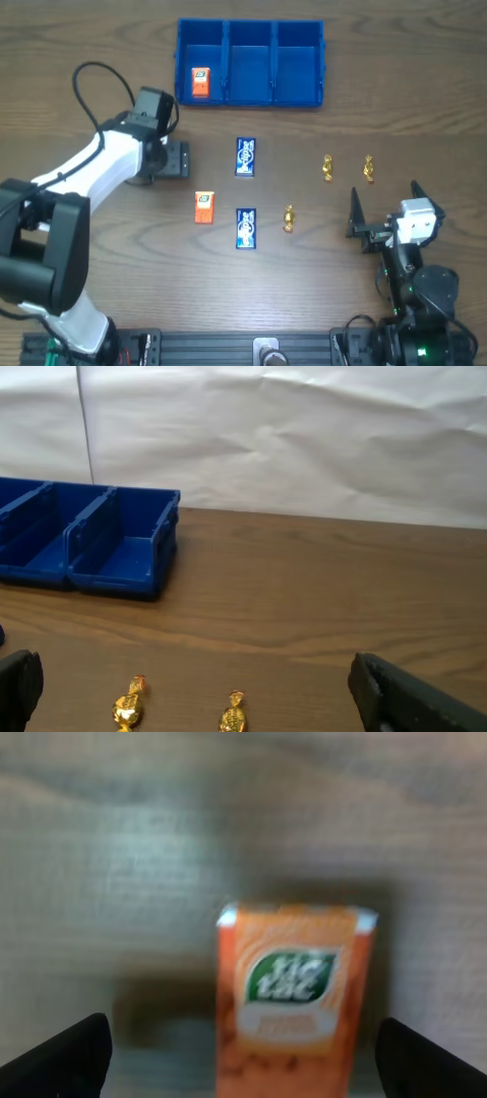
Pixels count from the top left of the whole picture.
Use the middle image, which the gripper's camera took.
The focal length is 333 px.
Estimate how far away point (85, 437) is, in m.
0.574
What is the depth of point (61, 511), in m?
0.506
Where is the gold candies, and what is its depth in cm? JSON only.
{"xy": [130, 705], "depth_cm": 26.0}
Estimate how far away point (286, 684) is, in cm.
29.3
